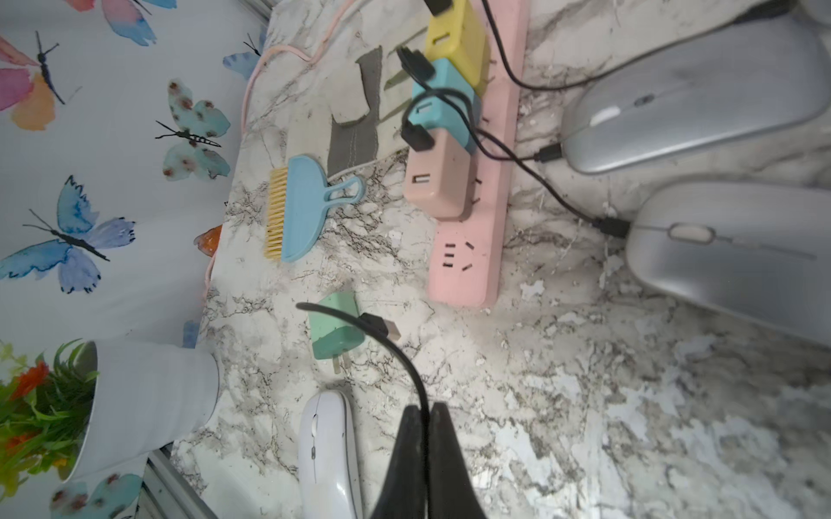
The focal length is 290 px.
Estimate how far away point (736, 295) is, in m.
0.141
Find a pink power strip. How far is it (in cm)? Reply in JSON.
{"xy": [465, 258], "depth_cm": 19.2}
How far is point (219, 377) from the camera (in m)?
0.382
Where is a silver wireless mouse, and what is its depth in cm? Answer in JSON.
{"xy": [728, 245], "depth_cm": 14.6}
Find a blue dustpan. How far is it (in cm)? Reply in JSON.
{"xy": [310, 191], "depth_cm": 33.2}
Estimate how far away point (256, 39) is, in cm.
54.9
